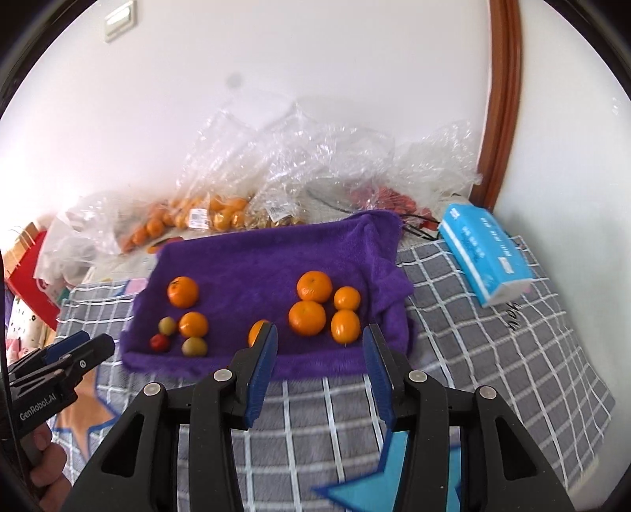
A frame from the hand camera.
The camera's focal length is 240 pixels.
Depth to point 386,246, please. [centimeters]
34.9 cm.
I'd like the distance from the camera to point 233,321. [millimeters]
279 mm.
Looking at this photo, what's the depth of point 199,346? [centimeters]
23.6 cm.
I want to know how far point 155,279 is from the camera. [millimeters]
297 mm.
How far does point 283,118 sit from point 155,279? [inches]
13.8 in.
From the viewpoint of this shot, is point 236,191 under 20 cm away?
No.
